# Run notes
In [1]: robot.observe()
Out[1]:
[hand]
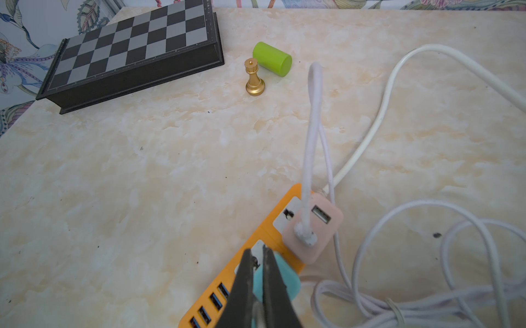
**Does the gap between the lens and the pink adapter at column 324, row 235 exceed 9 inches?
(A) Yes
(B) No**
(B)

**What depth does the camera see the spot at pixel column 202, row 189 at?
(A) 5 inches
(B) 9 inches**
(B)

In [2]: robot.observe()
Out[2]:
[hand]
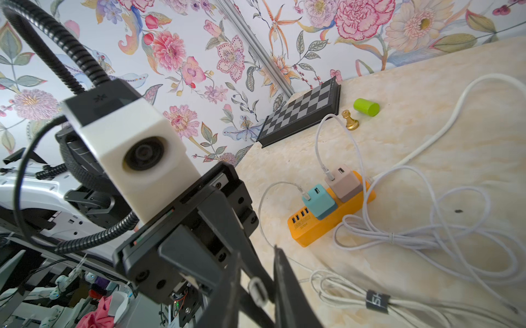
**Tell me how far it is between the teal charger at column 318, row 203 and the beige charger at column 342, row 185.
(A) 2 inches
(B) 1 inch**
(A)

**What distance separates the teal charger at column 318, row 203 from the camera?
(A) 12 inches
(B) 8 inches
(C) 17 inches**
(A)

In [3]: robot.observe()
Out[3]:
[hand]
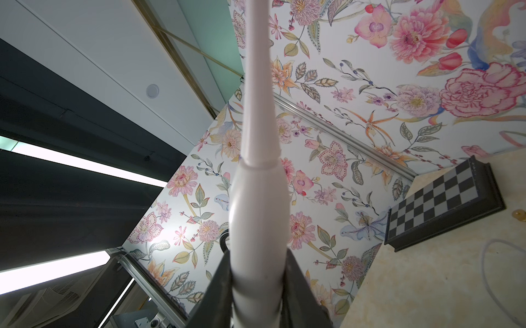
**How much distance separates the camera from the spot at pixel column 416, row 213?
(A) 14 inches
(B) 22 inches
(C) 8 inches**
(B)

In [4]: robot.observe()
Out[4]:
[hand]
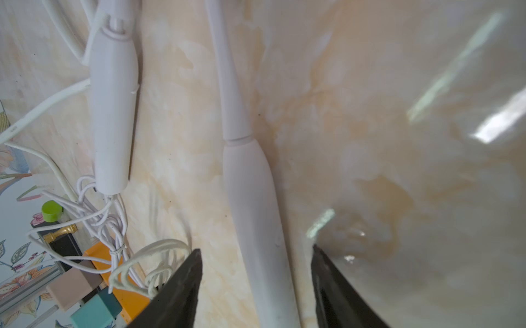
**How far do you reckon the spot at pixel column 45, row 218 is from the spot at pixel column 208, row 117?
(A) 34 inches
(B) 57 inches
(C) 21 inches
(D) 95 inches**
(C)

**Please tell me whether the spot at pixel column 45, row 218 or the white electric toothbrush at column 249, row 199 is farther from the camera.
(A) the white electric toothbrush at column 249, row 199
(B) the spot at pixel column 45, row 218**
(B)

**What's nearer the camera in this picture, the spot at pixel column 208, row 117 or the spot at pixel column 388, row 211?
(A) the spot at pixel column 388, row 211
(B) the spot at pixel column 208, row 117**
(A)

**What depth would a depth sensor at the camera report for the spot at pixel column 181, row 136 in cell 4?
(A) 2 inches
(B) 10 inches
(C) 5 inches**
(C)

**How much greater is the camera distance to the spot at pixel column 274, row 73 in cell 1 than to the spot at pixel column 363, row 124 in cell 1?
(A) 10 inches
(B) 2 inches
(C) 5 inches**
(B)

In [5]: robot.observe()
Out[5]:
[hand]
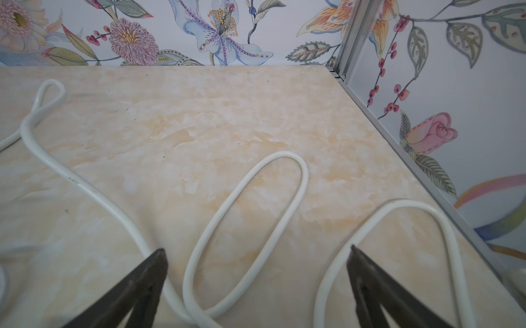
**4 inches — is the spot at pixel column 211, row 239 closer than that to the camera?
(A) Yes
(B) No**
(B)

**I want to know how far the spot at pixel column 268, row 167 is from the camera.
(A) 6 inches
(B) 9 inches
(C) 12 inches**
(B)

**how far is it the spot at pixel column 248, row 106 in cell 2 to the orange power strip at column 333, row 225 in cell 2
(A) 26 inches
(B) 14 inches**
(A)

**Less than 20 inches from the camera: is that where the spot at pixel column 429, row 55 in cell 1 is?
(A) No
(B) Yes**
(B)

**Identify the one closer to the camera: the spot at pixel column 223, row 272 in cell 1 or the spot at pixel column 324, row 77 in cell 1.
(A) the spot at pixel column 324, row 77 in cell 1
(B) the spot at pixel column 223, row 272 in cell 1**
(B)

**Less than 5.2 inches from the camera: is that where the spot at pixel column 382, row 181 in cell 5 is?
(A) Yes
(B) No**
(B)

